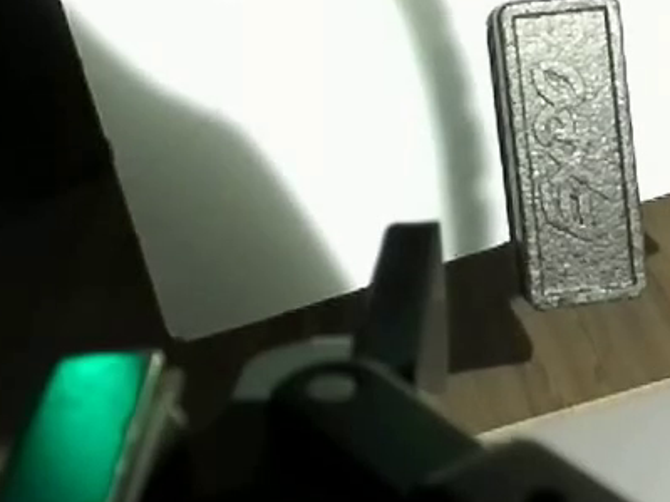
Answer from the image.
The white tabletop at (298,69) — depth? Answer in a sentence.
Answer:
Along the camera's viewing axis, the white tabletop at (298,69) is 0.519 metres out.
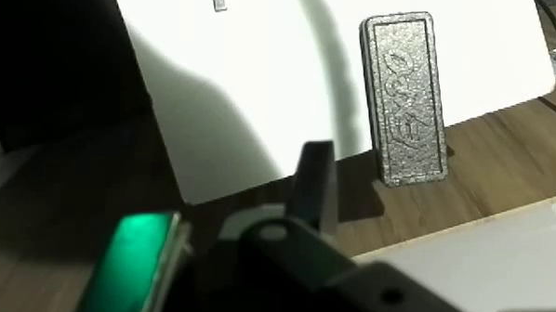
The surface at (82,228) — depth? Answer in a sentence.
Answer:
Along the camera's viewing axis, the surface at (82,228) is 1.056 metres out.
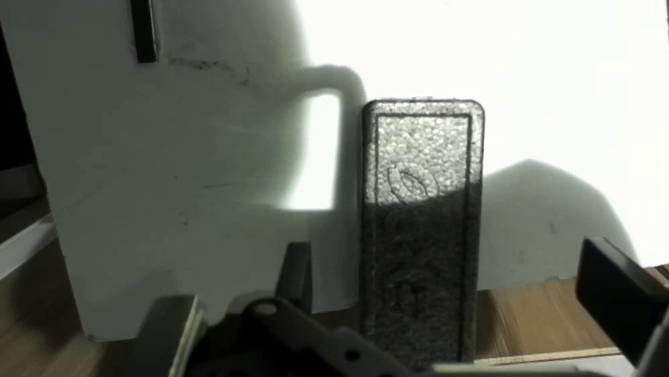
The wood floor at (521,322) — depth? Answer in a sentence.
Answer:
Along the camera's viewing axis, the wood floor at (521,322) is 0.461 metres out.
